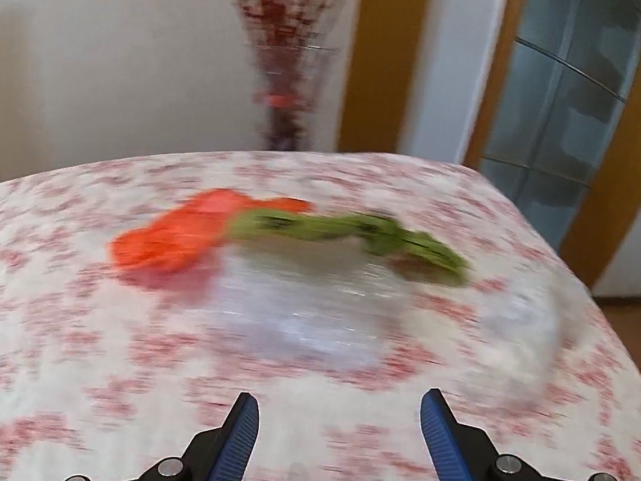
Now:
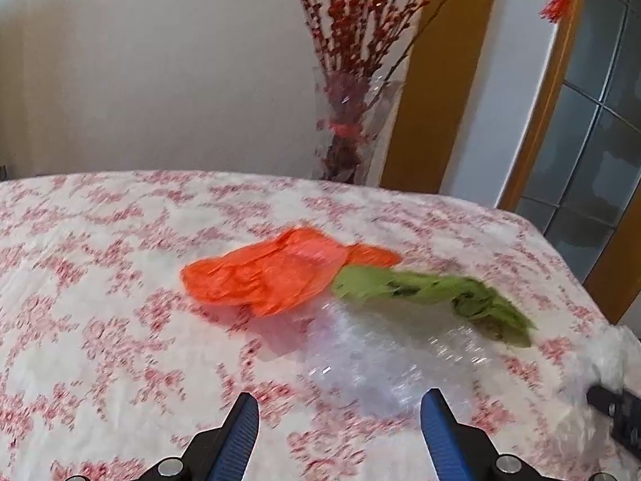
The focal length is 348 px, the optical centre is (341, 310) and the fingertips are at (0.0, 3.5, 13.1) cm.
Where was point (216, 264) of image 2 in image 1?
[138, 233]
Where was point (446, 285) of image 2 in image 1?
[339, 219]
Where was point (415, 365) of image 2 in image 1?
[306, 301]
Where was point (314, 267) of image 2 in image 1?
[216, 220]
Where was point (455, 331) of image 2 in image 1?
[362, 269]
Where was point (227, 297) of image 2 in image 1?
[143, 260]
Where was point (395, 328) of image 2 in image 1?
[287, 266]
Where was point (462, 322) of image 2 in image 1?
[372, 260]
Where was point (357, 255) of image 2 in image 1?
[261, 205]
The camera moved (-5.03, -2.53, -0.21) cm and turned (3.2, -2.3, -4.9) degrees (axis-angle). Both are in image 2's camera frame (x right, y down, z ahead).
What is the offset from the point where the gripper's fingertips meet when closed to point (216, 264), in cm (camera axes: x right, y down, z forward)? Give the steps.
In image 1: (138, 233)
Lens distortion: too large to triangulate
Depth ≈ 23.8 cm
Right of the camera ≈ -9.0 cm
Down from the camera ≈ -3.3 cm
Offset = (right, down, depth) − fingertips = (-9.0, -3.3, 23.8) − (0.0, 3.5, 13.1) = (-9.0, -6.8, 10.7) cm
Between the fingers? no
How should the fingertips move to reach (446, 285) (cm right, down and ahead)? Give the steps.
In image 1: (339, 219)
Lens distortion: small
With the camera's turn undone = (339, 219) rotated by (-3.2, 2.3, 4.9) degrees = (360, 240)
Shift in x = 360 − 446 = -86 px
Pixels from centre = 360 − 341 = 19 px
Depth = (focal length × move right − pixels from centre × move ahead) ÷ shift = (348 × (-5.03) − 19 × (-0.21)) ÷ (-86) = (-1750.44 − (-3.99)) ÷ (-86) = -1746.45 ÷ (-86) = 20.3 cm
Right of the camera ≈ 6.3 cm
Down from the camera ≈ -1.5 cm
Offset = (right, down, depth) − fingertips = (6.3, -1.5, 20.3) − (0.0, 3.5, 13.1) = (6.3, -5.0, 7.2) cm
Between the fingers? no
